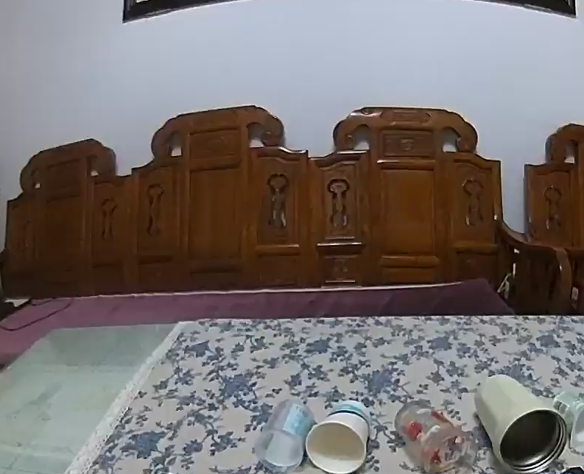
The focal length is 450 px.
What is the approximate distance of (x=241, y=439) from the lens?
556mm

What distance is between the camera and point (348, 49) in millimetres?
1620

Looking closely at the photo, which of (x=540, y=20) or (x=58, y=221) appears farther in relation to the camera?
(x=58, y=221)

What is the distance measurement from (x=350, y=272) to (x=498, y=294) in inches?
20.69

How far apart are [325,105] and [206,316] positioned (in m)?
0.874

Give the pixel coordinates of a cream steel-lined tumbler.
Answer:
(518, 424)

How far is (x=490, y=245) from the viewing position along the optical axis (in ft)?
5.072

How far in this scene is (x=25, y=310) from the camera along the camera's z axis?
1.604 meters

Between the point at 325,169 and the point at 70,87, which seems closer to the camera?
the point at 325,169

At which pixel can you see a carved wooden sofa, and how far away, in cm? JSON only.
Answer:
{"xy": [255, 231], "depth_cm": 167.1}

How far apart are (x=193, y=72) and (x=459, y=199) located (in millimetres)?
1138

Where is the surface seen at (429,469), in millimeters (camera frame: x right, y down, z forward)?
(157, 267, 457)

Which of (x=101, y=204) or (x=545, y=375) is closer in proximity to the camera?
(x=545, y=375)

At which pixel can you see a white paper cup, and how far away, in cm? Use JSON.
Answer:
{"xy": [340, 439], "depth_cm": 47.1}

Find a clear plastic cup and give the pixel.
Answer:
(286, 435)

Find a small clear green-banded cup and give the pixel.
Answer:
(581, 416)

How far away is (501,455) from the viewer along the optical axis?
42.8 centimetres

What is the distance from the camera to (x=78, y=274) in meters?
1.767

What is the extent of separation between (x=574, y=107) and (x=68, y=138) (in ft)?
6.859

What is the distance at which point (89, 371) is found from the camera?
79.9cm

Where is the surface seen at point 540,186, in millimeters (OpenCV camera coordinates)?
(920, -234, 1539)

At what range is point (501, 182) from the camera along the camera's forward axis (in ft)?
5.107

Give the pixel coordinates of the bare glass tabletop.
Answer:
(42,393)
